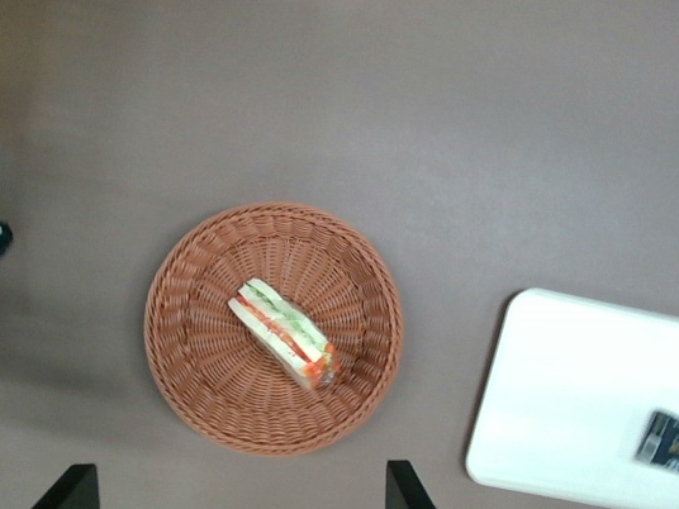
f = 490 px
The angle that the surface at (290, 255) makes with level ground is 2°.
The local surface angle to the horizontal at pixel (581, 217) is 0°.
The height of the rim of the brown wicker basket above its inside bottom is 1.6 inches.
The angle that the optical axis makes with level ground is 82°.
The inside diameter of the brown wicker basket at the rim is 10.8 inches.
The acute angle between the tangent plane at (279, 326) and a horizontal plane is 49°.
